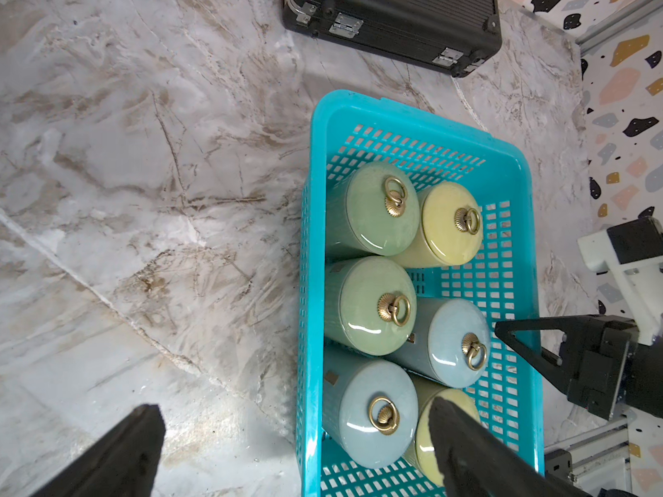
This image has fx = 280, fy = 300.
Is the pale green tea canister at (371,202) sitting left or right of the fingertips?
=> right
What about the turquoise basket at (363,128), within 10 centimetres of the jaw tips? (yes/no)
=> No.
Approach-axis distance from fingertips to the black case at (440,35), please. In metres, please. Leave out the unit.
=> 0.350
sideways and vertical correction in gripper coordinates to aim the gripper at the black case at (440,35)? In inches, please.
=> right: 6.8 / up: 6.3
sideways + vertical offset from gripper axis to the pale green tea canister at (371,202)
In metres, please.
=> right: 0.063 / up: 0.020
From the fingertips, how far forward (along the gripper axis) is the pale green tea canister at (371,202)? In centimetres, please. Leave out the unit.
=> 16.7
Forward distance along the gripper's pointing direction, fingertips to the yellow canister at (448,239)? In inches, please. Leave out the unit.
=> 7.2
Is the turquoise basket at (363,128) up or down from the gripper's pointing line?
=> up
